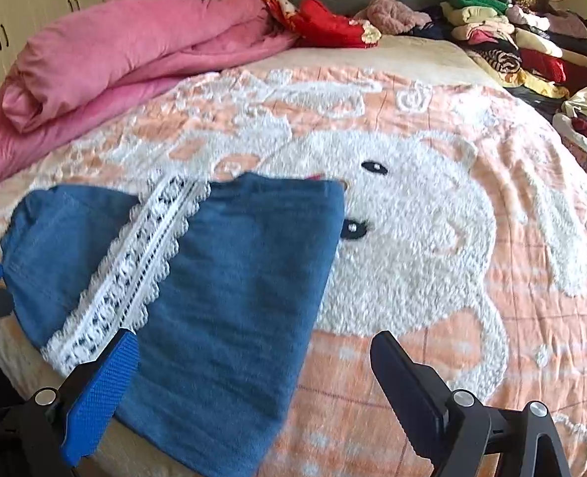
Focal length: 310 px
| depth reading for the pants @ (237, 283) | 209 mm |
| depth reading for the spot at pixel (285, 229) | 232 mm |
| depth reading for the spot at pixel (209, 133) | 405 mm |
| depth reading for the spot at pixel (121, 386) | 85 mm |
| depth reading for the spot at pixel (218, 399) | 158 mm |
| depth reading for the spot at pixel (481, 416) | 60 mm |
